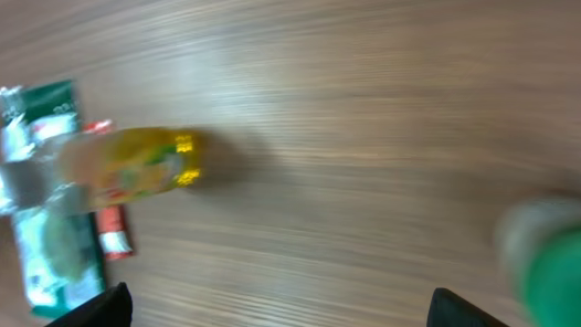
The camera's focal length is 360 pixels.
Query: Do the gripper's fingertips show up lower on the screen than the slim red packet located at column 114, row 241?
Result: Yes
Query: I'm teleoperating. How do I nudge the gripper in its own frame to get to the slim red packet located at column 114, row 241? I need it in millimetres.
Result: left by 184, down by 160 and forward by 254
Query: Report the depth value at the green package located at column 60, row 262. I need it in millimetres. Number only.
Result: 391
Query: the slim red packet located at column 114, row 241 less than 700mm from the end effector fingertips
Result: Yes
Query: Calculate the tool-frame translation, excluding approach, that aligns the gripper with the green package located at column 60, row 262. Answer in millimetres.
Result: left by 242 and down by 180
